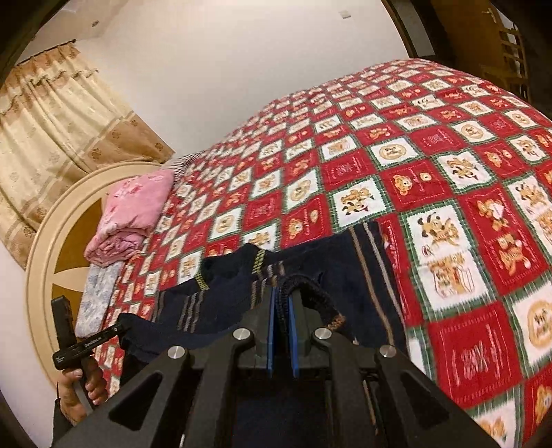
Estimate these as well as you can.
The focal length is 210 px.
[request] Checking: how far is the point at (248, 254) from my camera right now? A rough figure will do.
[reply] That's 13 inches.
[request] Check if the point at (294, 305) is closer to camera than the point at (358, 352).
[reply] No.
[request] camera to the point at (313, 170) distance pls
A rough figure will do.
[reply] Roughly 16 inches from the viewpoint.
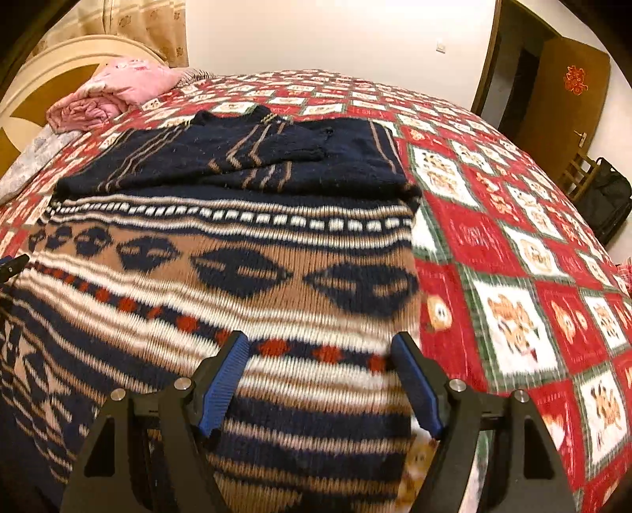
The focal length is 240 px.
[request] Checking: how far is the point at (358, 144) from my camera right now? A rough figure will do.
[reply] That's 10 inches.
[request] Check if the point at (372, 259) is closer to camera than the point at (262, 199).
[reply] Yes.
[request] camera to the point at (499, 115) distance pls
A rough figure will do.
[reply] Roughly 98 inches from the viewpoint.
